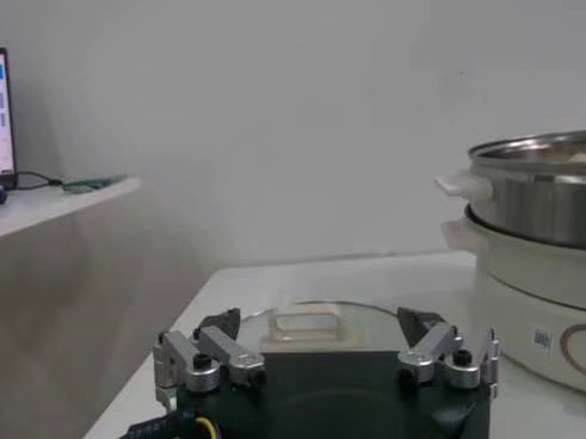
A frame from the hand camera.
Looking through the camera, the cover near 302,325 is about 48 centimeters away.
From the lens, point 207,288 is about 73 centimeters away.
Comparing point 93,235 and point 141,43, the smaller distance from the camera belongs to point 141,43.
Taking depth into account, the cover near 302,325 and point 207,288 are 31 centimeters apart.
